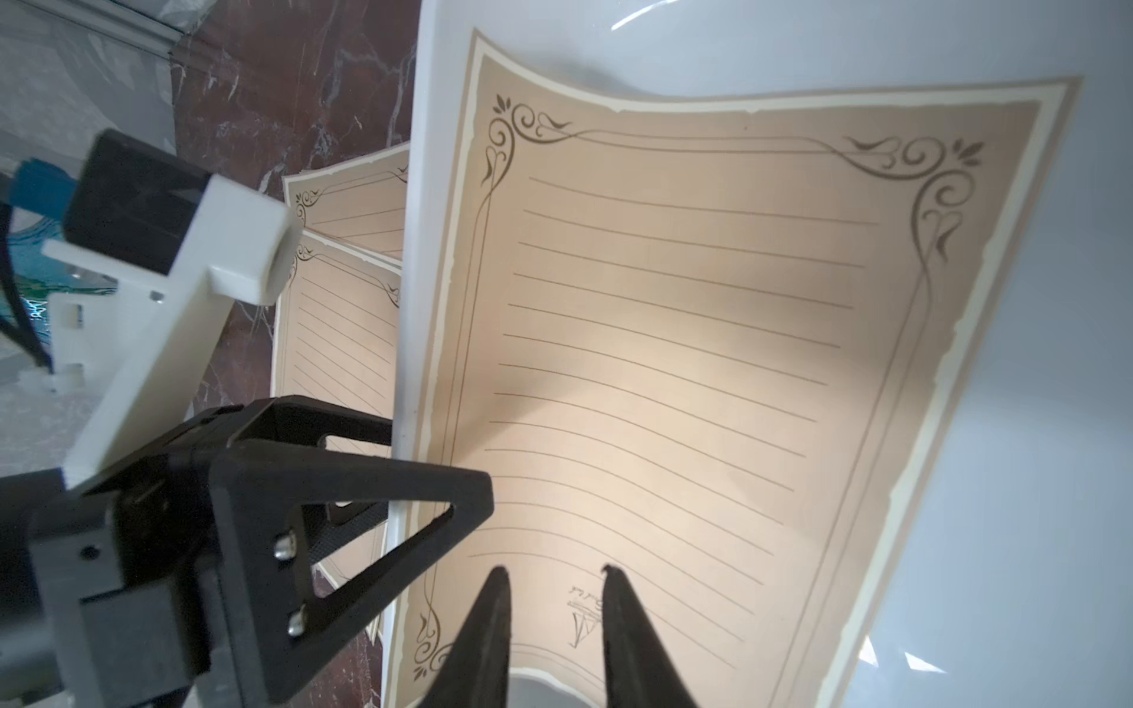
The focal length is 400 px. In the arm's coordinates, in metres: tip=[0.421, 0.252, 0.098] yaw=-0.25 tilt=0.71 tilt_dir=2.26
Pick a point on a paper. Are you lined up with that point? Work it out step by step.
Paper: pixel (717, 278)
Spot straight below the gripper: (670, 478)
Offset right in the picture ≈ 0.015 m
Offset up in the picture ≈ 0.074 m
Picture right, in the arm's axes = (cos(yaw), sin(yaw)) = (cos(-0.25), sin(-0.25)) = (0.969, -0.247)
Picture up, in the arm's axes = (-sin(yaw), cos(yaw)) = (0.247, 0.969)
Move = offset right · picture right + offset up · picture up = 0.015 · (0.969, -0.247) + 0.074 · (0.247, 0.969) = (0.033, 0.068) m
Target = tip + move = (0.421, 0.252) + (0.033, 0.068) = (0.454, 0.320) m
Distance to move = √(0.033² + 0.068²) = 0.076 m
Lined up (within 0.02 m)? 0.076 ≥ 0.02, so no
